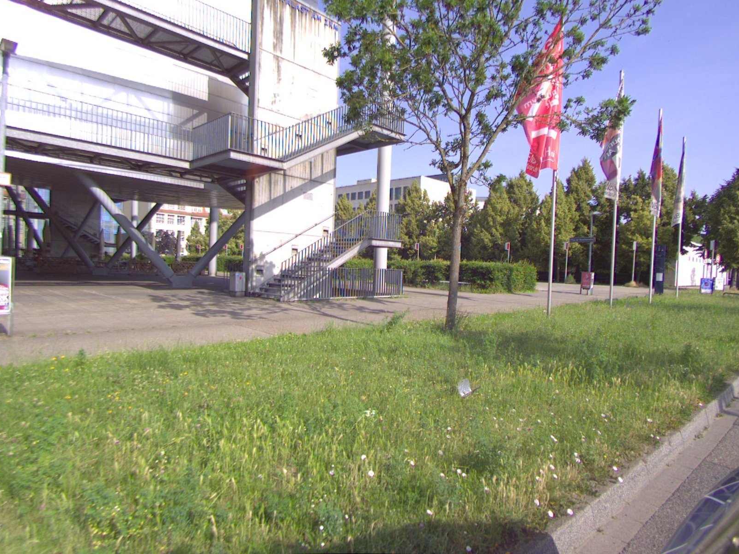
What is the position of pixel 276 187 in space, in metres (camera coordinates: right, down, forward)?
(-3.37, -3.09, 16.33)

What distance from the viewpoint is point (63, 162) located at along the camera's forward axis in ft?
48.5

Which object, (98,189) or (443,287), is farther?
(443,287)

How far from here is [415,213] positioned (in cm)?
6721

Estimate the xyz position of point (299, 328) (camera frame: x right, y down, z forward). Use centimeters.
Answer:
(-146, 105, 959)

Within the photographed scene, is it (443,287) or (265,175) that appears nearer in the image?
(265,175)

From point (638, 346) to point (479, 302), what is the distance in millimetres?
10460

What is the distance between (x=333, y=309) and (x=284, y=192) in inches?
211

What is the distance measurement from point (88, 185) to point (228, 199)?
6.01 m

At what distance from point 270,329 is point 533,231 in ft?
145

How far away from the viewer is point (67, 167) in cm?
1491

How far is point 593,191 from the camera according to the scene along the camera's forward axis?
171ft

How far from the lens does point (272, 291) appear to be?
53.6 ft

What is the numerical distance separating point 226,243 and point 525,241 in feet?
140

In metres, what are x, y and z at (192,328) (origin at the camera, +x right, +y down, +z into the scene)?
(-3.49, 0.98, 8.91)

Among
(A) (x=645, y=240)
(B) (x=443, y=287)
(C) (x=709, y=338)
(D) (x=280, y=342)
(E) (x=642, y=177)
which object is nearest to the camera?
(D) (x=280, y=342)

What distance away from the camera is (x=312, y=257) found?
1733 cm

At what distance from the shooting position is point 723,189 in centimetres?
3896

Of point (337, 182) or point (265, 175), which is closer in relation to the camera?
point (265, 175)

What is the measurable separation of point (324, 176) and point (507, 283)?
11686mm

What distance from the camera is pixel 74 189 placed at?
18901mm

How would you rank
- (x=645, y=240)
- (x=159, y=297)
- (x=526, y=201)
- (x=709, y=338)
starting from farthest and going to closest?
1. (x=526, y=201)
2. (x=645, y=240)
3. (x=159, y=297)
4. (x=709, y=338)

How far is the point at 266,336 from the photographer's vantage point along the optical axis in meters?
8.21
